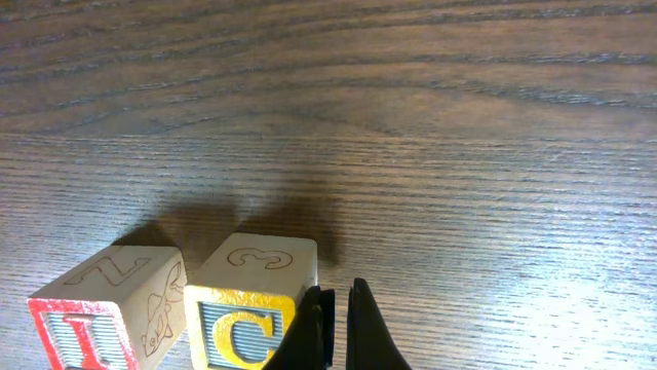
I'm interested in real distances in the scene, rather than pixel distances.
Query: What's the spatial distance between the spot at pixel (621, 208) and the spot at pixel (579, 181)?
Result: 0.014 metres.
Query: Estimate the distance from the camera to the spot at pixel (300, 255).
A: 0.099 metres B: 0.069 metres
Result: A: 0.099 metres
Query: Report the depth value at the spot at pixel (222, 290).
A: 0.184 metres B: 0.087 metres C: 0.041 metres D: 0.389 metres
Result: B: 0.087 metres
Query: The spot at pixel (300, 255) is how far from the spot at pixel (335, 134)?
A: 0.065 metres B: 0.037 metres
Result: B: 0.037 metres
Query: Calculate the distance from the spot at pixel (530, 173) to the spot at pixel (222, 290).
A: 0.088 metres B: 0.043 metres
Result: A: 0.088 metres
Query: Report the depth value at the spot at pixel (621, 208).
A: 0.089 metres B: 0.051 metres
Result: A: 0.089 metres
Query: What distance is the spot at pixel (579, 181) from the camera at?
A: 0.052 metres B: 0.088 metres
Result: B: 0.088 metres
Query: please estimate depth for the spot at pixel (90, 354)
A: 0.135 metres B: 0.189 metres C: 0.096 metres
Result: C: 0.096 metres
